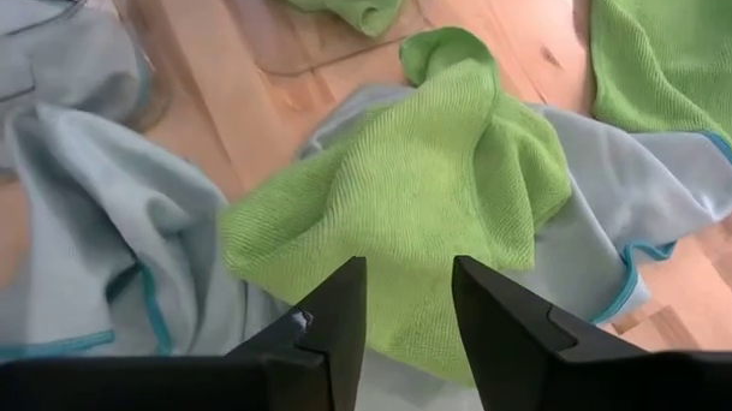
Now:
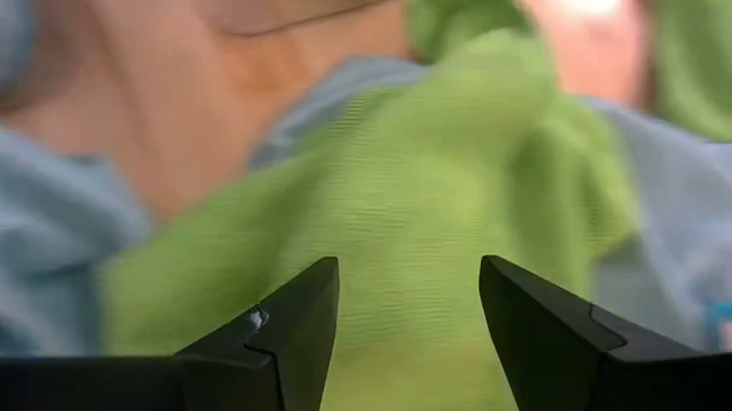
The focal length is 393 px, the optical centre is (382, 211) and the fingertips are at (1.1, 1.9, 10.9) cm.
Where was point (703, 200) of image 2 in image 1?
[624, 172]
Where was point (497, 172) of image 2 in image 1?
[464, 156]
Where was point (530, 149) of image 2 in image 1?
[488, 140]
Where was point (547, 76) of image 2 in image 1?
[498, 89]
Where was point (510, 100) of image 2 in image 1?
[469, 106]
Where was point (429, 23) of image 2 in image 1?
[418, 58]
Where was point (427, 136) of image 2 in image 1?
[413, 134]
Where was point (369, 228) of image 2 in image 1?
[378, 190]
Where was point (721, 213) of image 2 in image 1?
[637, 181]
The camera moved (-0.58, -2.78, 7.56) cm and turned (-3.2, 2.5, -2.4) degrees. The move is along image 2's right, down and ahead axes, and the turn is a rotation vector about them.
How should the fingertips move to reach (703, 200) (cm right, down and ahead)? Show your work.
Match in image 1: (624, 172)
Lens distortion: small
Corrected for the turn = (624, 172) rotated by (3.2, -2.5, 2.4) degrees = (604, 161)
Shift in x = 604 - 703 = -99 px
Pixels from centre = 604 - 382 = 222 px
Depth = (focal length × move right - pixels from centre × move ahead) / shift = (393 × (-0.58) - 222 × 7.56) / (-99) = (-227.94 - 1678.32) / (-99) = -1906.26 / (-99) = 19.3 cm
Right of the camera ≈ 16.0 cm
Down from the camera ≈ -0.5 cm
From the fingertips = (right, down, depth) - fingertips = (16.0, -0.5, 19.3) - (1.1, 1.9, 10.9) = (14.9, -2.4, 8.4) cm
Would closing now pinch that exact spot? no
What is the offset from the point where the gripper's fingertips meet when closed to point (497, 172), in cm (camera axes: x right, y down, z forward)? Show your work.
Match in image 1: (464, 156)
Lens distortion: small
Corrected for the turn = (464, 156) rotated by (3.2, -2.5, 2.4) degrees = (450, 137)
Shift in x = 450 - 497 = -47 px
Pixels from centre = 450 - 382 = 68 px
Depth = (focal length × move right - pixels from centre × move ahead) / shift = (393 × (-0.58) - 68 × 7.56) / (-47) = (-227.94 - 514.08) / (-47) = -742.02 / (-47) = 15.8 cm
Right of the camera = (x - centre x) × depth / focal length = (497 - 382) × 15.8 / 393 = 4.6 cm
Down from the camera = (y - centre y) × depth / focal length = (172 - 211) × 15.8 / 393 = -1.6 cm
From the fingertips = (right, down, depth) - fingertips = (4.6, -1.6, 15.8) - (1.1, 1.9, 10.9) = (3.5, -3.5, 4.9) cm
Would closing now pinch that exact spot? no
